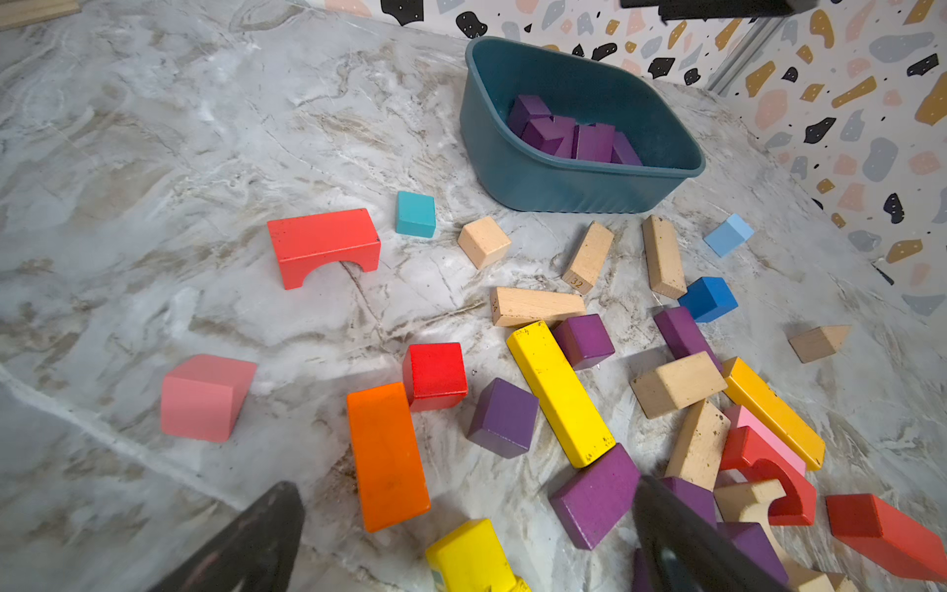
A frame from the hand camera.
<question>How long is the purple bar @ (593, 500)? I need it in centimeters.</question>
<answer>5.8 cm</answer>
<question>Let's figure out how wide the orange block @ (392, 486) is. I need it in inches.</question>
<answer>1.1 in</answer>
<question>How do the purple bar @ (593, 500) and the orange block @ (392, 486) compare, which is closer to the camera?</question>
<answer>the orange block</answer>
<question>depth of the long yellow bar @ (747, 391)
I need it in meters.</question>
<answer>0.269 m</answer>
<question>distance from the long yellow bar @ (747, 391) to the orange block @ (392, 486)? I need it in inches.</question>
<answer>11.3 in</answer>
